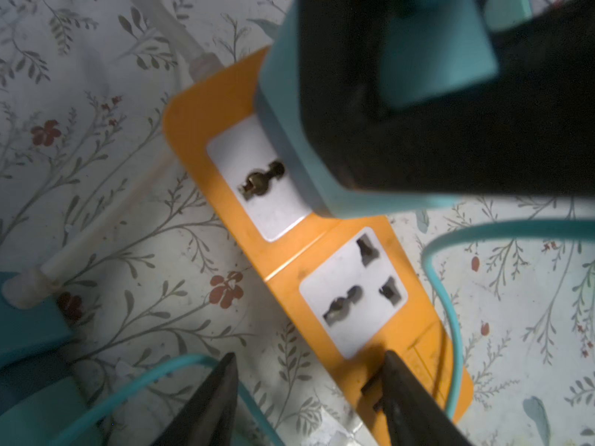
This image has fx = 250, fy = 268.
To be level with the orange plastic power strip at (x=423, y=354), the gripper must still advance 0.7 centimeters.
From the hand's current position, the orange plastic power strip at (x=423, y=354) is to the right.
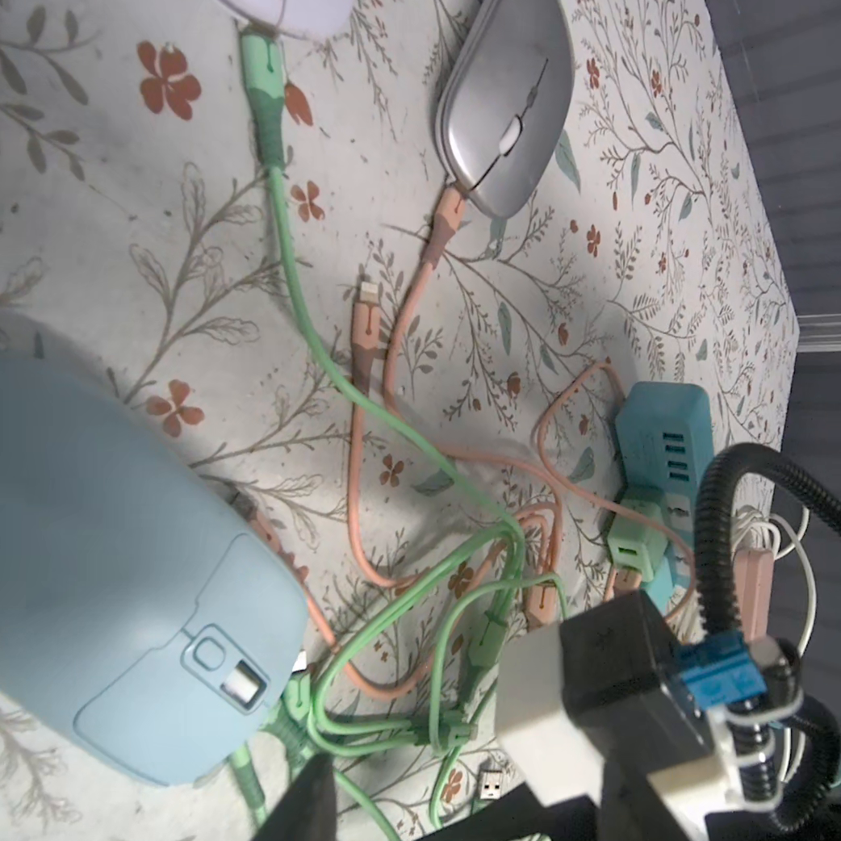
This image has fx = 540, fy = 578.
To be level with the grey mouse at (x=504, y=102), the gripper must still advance 18.6 centimeters.
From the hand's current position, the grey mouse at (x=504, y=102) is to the right.
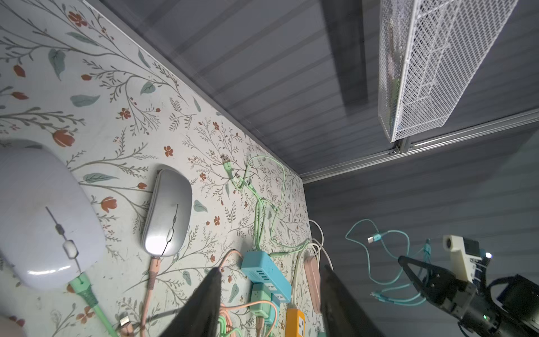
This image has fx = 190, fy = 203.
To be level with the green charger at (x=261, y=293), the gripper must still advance 16.4 centimeters.
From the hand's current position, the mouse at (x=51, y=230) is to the left.
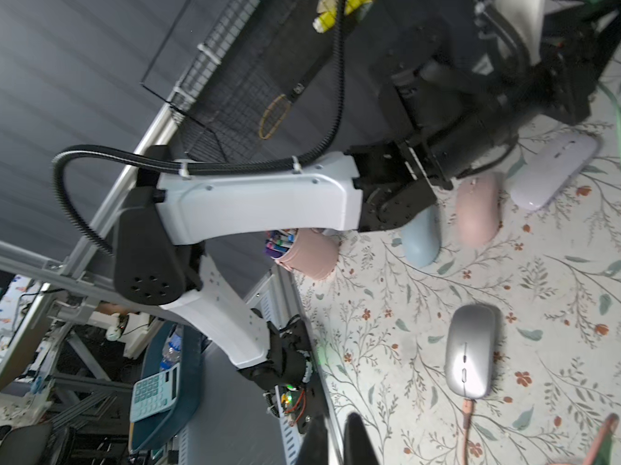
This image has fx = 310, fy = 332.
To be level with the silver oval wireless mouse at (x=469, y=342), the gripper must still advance 24.6 centimeters.
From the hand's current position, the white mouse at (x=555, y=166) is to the right.
